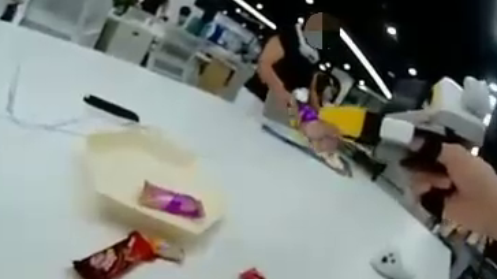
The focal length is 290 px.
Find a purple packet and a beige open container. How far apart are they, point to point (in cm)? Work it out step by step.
Purple packet: at (171, 200), depth ≈ 34.7 cm
Beige open container: at (142, 182), depth ≈ 36.9 cm
Gap across the image ≈ 5.0 cm
Depth gap = 36.9 − 34.7 = 2.2 cm
Straight-line distance = √(gap across the image² + depth gap²) = √(5.0² + 2.2²) = 5.5 cm
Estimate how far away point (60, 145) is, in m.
0.331
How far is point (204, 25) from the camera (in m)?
3.735
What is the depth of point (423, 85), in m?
1.707
